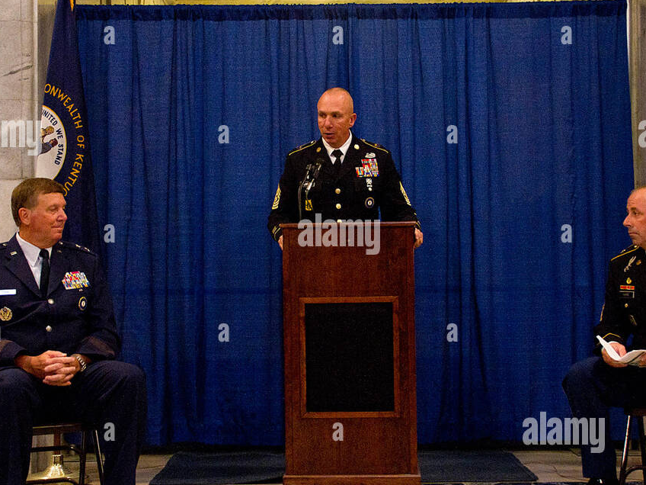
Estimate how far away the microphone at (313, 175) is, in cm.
405.5
